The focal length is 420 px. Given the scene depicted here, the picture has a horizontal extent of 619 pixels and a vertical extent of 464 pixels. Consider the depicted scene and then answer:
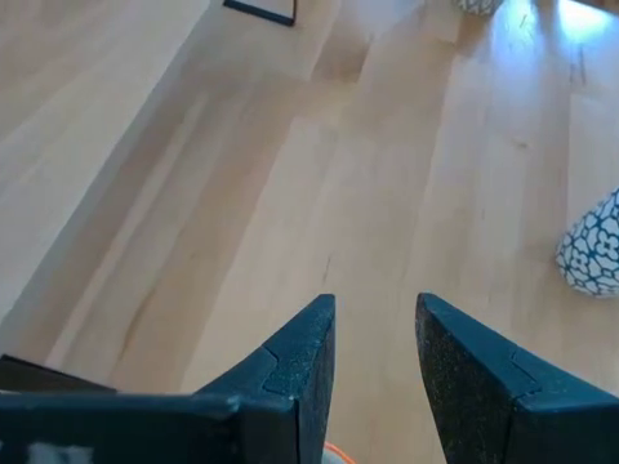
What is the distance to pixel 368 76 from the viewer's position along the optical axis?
44.2 cm

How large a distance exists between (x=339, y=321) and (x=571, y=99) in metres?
0.378

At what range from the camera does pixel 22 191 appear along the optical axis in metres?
0.191

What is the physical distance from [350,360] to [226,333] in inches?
3.79

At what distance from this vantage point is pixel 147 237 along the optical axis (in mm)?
345

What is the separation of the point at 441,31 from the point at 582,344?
371mm

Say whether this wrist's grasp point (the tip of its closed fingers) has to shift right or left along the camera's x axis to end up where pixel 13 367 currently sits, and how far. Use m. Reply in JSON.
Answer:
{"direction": "left", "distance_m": 0.138}

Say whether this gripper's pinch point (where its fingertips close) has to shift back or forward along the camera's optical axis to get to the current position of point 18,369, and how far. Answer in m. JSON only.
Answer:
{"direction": "forward", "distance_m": 0.073}

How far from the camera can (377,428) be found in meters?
0.299

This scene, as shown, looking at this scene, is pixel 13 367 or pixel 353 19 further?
pixel 353 19

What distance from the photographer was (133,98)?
8.58 inches

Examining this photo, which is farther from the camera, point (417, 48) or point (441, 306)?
point (417, 48)

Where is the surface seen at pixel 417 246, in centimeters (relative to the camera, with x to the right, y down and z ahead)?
(9.5, 1.3, 36.3)

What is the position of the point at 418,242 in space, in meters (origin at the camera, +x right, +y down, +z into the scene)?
(0.097, 0.010, 0.364)

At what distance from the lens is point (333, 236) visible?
1.179ft

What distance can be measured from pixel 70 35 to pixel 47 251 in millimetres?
126

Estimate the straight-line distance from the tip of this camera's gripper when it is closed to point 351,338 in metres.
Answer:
0.225

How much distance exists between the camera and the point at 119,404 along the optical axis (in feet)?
0.117

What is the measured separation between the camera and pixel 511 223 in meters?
0.382

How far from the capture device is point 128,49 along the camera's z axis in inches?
9.10

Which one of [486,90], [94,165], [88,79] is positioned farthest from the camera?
[486,90]

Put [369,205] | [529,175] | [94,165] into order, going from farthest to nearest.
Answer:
[529,175]
[369,205]
[94,165]

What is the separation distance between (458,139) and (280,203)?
0.643ft

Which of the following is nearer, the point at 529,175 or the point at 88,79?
the point at 88,79

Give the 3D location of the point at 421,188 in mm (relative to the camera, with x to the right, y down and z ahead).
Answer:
(106, -41, 388)

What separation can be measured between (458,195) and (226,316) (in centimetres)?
23.7

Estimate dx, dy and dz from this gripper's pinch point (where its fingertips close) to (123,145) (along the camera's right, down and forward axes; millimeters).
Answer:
(-108, -63, 102)
